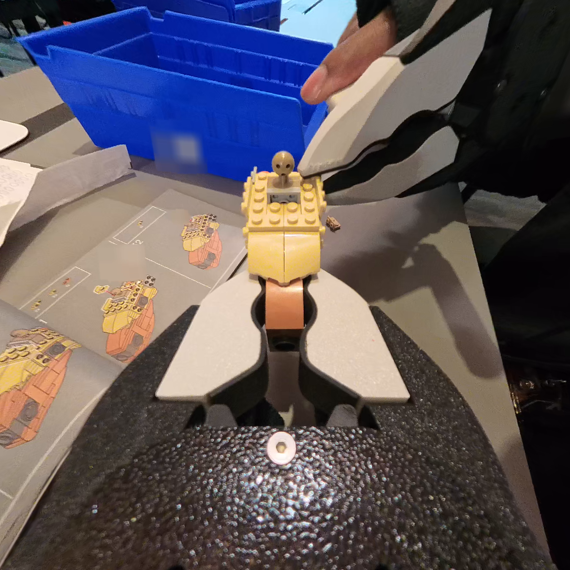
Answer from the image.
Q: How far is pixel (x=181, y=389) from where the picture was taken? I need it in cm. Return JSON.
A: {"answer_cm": 6.4}
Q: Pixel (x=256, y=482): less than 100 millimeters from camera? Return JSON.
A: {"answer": true}
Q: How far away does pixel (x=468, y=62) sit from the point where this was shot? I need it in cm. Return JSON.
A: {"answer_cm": 10.5}
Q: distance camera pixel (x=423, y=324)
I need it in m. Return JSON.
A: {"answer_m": 0.215}
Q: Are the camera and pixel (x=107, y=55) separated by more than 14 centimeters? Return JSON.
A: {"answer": true}
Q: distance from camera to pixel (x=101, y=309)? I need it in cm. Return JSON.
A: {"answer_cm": 18.9}
